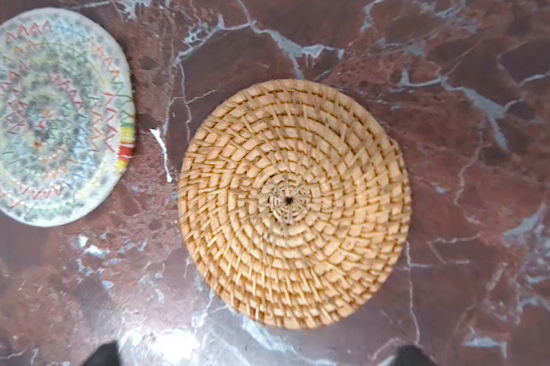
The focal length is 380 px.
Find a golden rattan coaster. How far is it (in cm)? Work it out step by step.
Position in the image: (293, 178)
Endpoints: (202, 124), (383, 282)
Apparent size = √((383 - 202)² + (282 - 124)²) = 240 px
True size ≈ 10.5 cm
Distance from the camera = focal length × true size / apparent size = 380 × 10.5 / 240 = 16.6 cm
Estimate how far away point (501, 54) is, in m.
0.161
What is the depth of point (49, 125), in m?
0.200
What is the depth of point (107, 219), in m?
0.201
